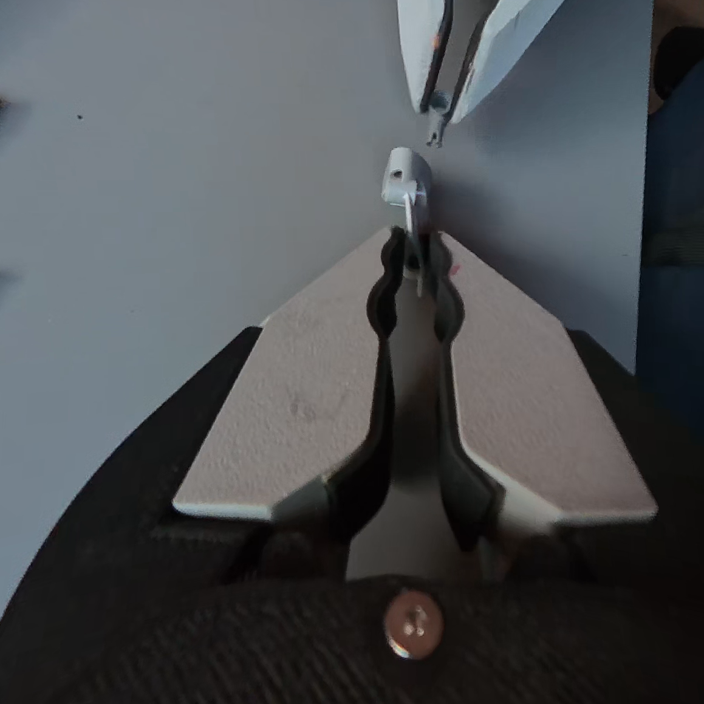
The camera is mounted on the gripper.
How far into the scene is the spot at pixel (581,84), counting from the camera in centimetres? Looks like 17.8 cm.
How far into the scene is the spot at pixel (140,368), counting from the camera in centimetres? Looks like 13.4 cm.
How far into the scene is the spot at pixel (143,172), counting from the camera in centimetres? Looks like 13.8 cm.
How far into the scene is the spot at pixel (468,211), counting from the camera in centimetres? Looks like 16.0 cm.
